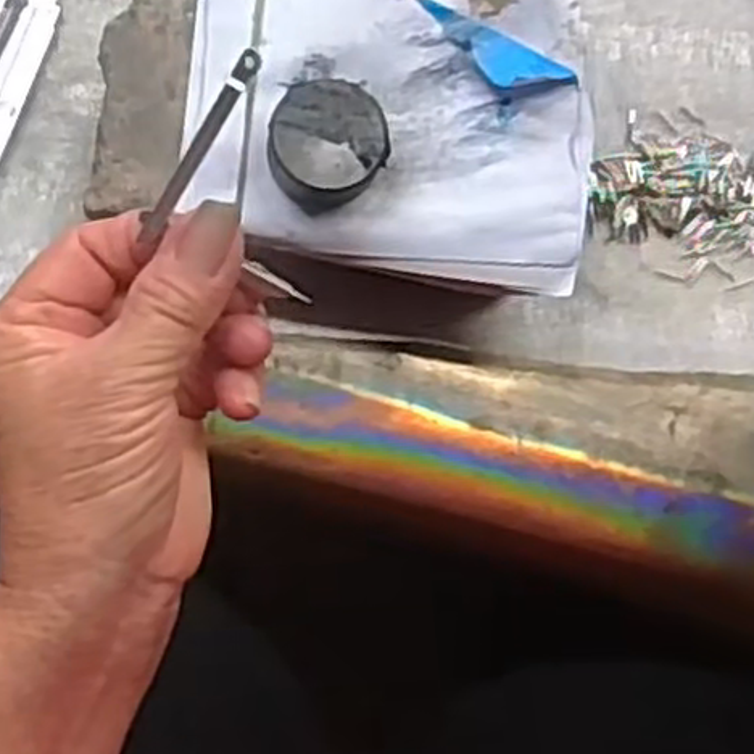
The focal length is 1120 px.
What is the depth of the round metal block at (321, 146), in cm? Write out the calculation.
Edge pixels: (326, 76), (326, 213)
Actual size ≈ 4.5 cm
Size in pixels = 213 - 76 = 137 px
Depth = focal length * actual size / size in pixels = 1120 * 4.5 / 137 = 36.8 cm
